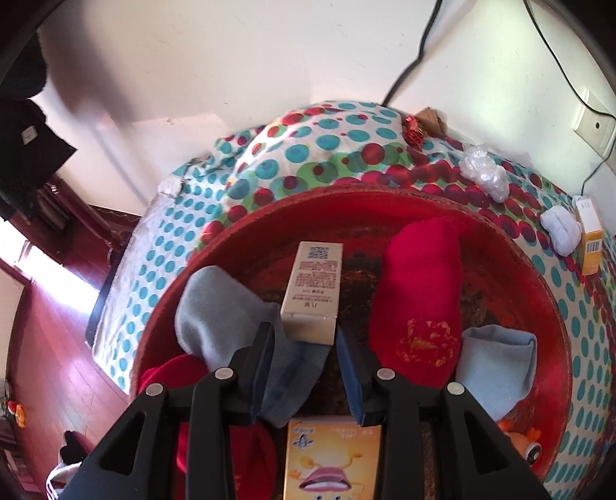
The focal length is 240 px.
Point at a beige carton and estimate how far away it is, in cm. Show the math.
Position in the image: (312, 290)
Edge pixels: (286, 288), (339, 295)
Span in the image = √((339 − 286)² + (295 − 288)²) = 53 px
Actual span ≈ 2.8 cm
Depth = focal length × actual span ÷ span in the image = 240 × 2.8 ÷ 53 = 12.7 cm
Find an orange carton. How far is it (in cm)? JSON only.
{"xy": [333, 461], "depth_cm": 9.2}
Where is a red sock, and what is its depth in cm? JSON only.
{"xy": [420, 304], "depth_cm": 11.0}
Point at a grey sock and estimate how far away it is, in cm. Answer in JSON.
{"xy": [223, 312], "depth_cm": 12.4}
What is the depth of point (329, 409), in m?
0.13
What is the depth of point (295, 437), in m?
0.10
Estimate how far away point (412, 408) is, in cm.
5.6
